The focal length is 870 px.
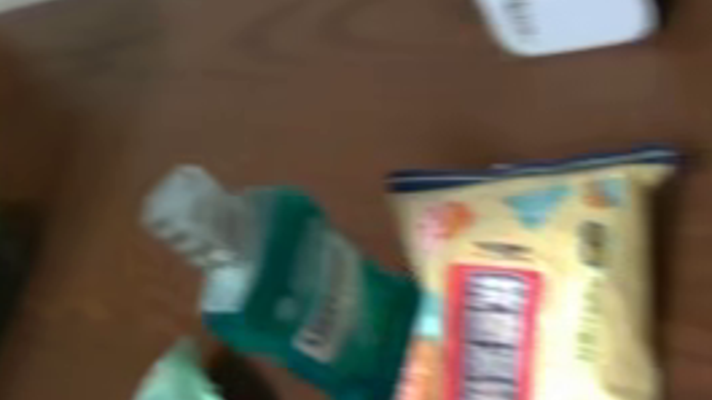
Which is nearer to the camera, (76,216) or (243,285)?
(243,285)

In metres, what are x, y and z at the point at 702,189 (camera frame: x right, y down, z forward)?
(0.164, -0.005, 0.411)

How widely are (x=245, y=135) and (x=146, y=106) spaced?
0.135m

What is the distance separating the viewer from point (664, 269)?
40.0cm

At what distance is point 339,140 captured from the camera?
0.569 metres

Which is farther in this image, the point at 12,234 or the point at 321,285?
the point at 12,234

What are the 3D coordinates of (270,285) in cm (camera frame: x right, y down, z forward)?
(-3.5, 3.5, 35.3)

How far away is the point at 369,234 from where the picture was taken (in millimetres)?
512

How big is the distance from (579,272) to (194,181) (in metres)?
0.164

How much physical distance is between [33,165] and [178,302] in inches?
10.95

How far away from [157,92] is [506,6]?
0.344 metres

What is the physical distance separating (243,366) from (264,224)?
182mm

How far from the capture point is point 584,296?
0.366 metres

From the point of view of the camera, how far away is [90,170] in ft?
2.359

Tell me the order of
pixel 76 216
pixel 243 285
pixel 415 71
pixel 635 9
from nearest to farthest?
pixel 243 285 → pixel 635 9 → pixel 415 71 → pixel 76 216

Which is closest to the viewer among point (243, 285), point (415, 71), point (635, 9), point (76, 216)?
point (243, 285)

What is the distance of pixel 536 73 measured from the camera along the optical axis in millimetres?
506

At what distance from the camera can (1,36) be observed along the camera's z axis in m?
0.960

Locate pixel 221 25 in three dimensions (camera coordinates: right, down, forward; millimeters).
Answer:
(-109, -141, 720)

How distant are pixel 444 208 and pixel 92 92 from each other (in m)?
0.477

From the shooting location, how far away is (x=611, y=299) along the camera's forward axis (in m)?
0.365

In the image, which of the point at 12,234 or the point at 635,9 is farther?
the point at 12,234

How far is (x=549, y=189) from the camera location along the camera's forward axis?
388mm
